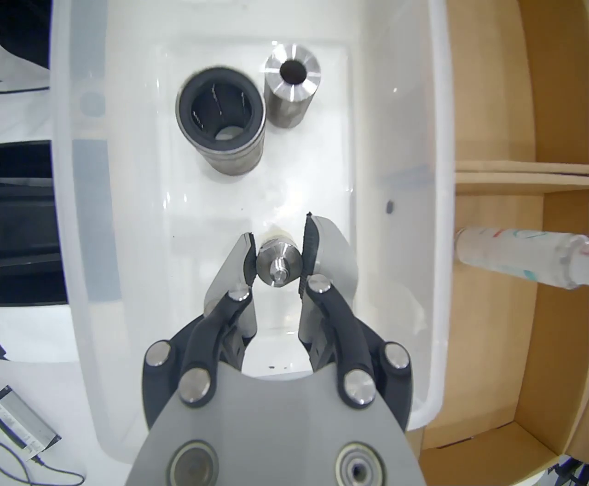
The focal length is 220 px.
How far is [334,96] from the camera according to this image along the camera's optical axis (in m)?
0.199

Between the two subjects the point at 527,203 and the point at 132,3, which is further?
the point at 527,203

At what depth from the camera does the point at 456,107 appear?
209 mm

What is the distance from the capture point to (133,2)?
0.157m

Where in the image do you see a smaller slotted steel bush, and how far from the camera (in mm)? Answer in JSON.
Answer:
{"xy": [291, 91], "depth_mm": 146}

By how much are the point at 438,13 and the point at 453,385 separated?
34.6 centimetres

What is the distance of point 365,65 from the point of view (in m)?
0.179

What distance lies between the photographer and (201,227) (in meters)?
0.196

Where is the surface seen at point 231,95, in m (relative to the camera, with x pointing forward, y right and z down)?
(0.139, -0.036, -0.089)

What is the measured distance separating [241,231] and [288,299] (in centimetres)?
8.0

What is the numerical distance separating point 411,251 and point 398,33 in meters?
0.141

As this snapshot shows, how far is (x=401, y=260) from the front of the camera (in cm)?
15.0

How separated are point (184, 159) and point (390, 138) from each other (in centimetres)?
16.6

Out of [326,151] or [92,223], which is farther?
[326,151]

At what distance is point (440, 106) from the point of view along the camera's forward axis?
0.110m

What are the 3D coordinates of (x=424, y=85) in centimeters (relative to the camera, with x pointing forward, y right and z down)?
(11.7, 7.6, -8.3)

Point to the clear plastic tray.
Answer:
(436, 183)

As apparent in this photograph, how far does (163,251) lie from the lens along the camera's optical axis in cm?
19.4

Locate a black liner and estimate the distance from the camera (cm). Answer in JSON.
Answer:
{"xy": [222, 130], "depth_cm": 18.9}

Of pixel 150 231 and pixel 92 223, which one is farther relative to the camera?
pixel 150 231
